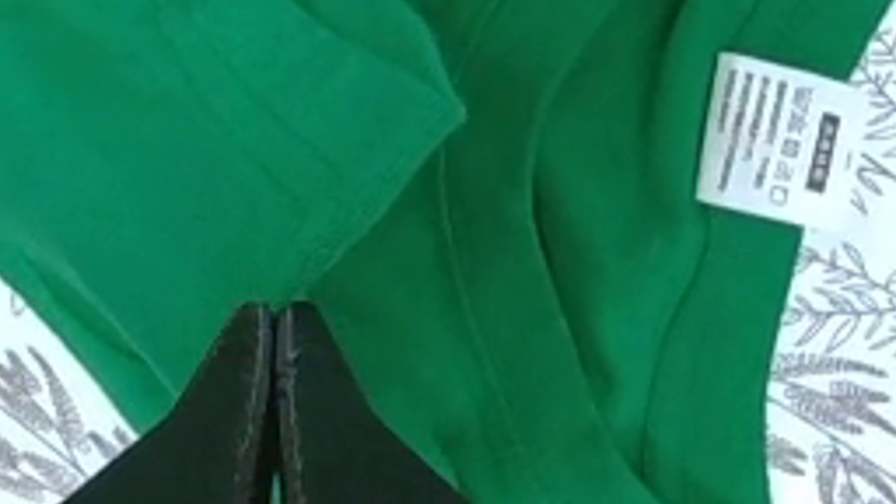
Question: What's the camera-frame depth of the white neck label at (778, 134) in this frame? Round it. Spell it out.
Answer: Twenty-eight centimetres

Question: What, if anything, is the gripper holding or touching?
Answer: Possibly the green fabric at its tips.

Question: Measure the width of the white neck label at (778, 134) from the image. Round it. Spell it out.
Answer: Three centimetres

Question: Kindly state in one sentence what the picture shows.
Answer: The picture shows a dark two-jawed gripper over a green piece of fabric with a white printed tag, lying on a white surface with a botanical pattern.

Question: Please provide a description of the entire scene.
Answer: A green fabric item, apparently a garment, lies folded and overlapping on a white surface decorated with grey leaf and plant drawings. A white tag with dark printing is visible toward the upper right. The two dark jaws of a gripper extend into view from the bottom edge, with their tips close together over the fabric.

